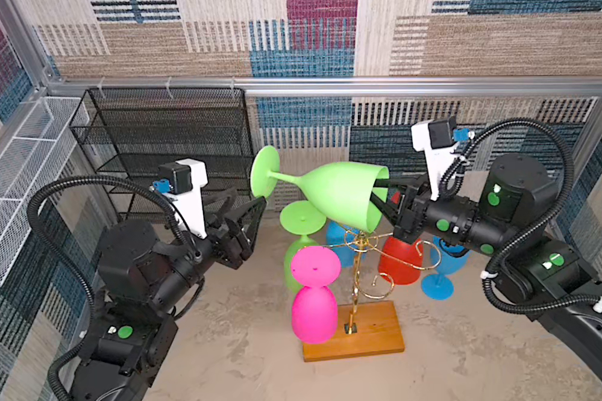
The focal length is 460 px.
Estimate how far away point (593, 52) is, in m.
0.933
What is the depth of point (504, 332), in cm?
99.5
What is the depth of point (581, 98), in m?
1.019
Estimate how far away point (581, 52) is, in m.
0.933
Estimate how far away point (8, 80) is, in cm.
86.0
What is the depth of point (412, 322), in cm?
101.9
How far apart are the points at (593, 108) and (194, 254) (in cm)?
96.7
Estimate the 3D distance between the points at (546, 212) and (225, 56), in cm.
71.6
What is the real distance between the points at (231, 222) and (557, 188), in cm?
36.5
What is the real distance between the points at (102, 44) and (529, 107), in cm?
91.8
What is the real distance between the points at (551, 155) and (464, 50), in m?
0.389
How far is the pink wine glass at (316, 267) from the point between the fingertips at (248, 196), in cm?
14.5
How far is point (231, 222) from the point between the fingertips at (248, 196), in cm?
9.1
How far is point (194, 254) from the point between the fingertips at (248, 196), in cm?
12.7
